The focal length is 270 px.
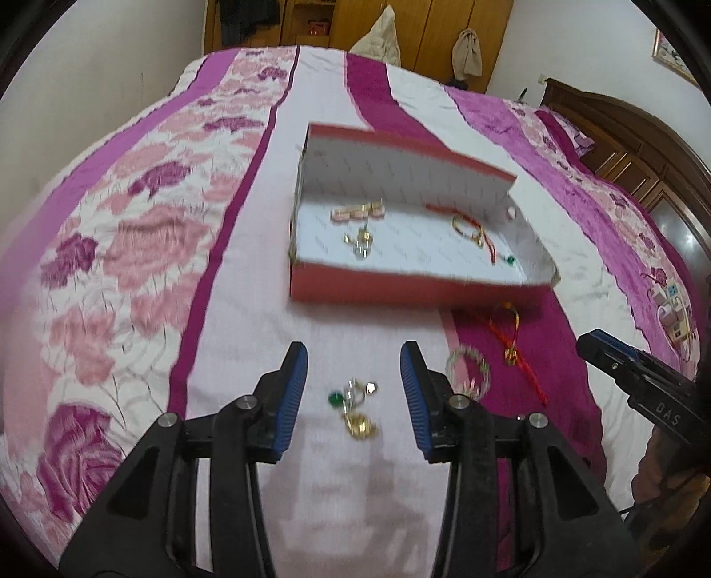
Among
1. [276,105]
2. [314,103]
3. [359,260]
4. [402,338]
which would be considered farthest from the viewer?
[314,103]

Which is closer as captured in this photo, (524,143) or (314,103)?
(314,103)

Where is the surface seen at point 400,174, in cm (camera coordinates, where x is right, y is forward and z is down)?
(5.8, 30.0, -12.8)

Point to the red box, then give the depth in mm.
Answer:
(391, 289), 200 mm

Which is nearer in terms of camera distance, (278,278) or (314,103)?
(278,278)

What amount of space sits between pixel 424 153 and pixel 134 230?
33.2cm

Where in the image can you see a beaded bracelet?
(469, 369)

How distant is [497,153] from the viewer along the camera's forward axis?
61.5cm

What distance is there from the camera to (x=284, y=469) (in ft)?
0.431

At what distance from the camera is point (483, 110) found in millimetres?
908

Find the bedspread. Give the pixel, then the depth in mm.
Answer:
(249, 276), 216 mm

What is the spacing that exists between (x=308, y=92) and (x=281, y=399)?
84.8 centimetres

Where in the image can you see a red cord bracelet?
(471, 227)

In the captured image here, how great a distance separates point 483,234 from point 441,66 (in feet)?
8.406

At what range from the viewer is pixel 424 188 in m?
0.317

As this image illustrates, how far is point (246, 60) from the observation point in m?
0.748

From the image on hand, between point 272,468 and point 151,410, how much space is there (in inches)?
3.50

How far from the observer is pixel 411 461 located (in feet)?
0.479

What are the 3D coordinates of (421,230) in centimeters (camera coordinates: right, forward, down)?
(8.0, 29.8, -6.0)

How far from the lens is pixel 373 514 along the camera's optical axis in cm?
12.1

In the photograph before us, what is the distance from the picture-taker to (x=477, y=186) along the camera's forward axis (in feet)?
1.019
